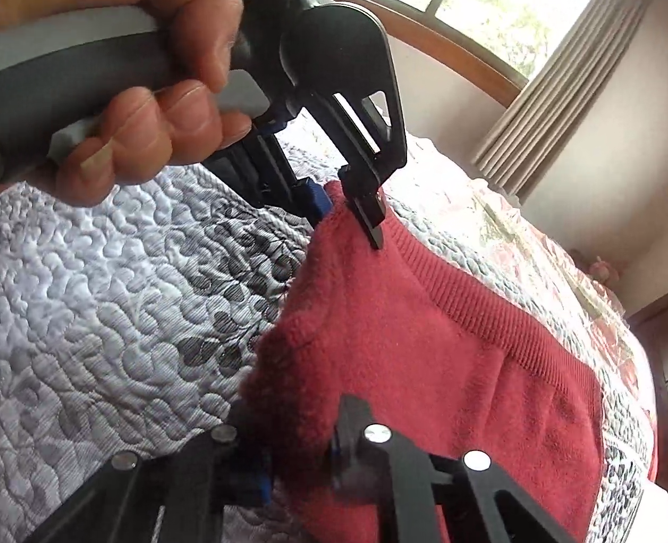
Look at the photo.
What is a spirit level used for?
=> A spirit level is used to check whether a surface is perfectly horizontal or vertical.
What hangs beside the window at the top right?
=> Curtain
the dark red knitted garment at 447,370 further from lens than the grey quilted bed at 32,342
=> yes
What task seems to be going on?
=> Handling or folding a red garment
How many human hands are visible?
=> There is one human hand visible.
